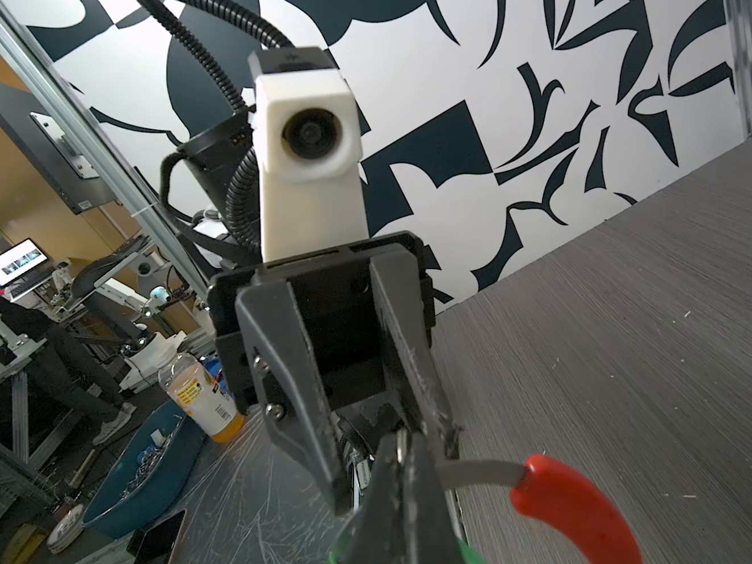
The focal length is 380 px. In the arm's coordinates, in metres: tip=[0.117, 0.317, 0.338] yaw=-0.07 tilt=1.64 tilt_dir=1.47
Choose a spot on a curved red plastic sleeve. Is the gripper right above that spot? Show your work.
Curved red plastic sleeve: pixel (554, 495)
Going straight down, the gripper lands: below the image
Offset right in the image ≈ 0.030 m
Offset up in the image ≈ 0.004 m
Image right, in the arm's axes = (cos(yaw), sin(yaw)) = (cos(-0.07), sin(-0.07)) = (0.998, -0.070)
Image up, in the arm's axes = (-sin(yaw), cos(yaw)) = (0.070, 0.998)
Move = offset right × image right + offset up × image up = 0.030 × (0.998, -0.070) + 0.004 × (0.070, 0.998) = (0.030, 0.002) m
Target = tip + move = (0.117, 0.317) + (0.030, 0.002) = (0.147, 0.319) m
Length of the move = √(0.030² + 0.002²) = 0.030 m
Lined up (within 0.02 m)? 0.030 ≥ 0.02, so no
